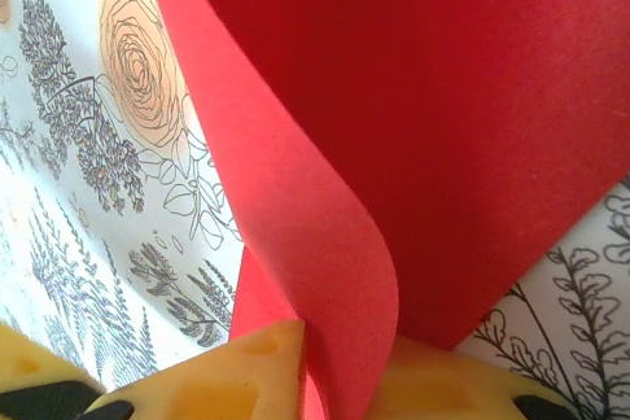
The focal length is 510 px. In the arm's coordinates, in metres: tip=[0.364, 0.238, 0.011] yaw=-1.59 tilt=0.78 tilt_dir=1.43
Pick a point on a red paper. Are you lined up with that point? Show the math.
Red paper: at (473, 25)
Where the gripper would land if lowered vertically: (333, 334)
Offset right in the picture ~ 0.025 m
Offset up in the picture ~ 0.058 m
Picture right, in the arm's axes = (cos(yaw), sin(yaw)) = (cos(-1.59), sin(-1.59)) = (-0.019, -1.000)
Picture up, in the arm's axes = (-sin(yaw), cos(yaw)) = (1.000, -0.019)
Move = offset right * picture right + offset up * picture up = 0.025 * (-0.019, -1.000) + 0.058 * (1.000, -0.019) = (0.058, -0.026) m
Target = tip + move = (0.364, 0.238) + (0.058, -0.026) = (0.422, 0.212) m
Distance to move = sqrt(0.058**2 + (-0.026)**2) = 0.064 m
Lined up (within 0.02 m)? 0.064 >= 0.02, so no
